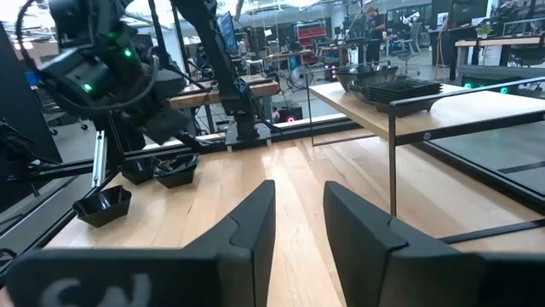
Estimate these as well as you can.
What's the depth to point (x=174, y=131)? 454 millimeters
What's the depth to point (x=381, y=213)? 78 millimeters
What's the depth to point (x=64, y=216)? 524 millimeters
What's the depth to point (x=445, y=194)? 438 millimeters
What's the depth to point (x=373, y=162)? 581 millimeters
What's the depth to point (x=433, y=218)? 387 millimeters
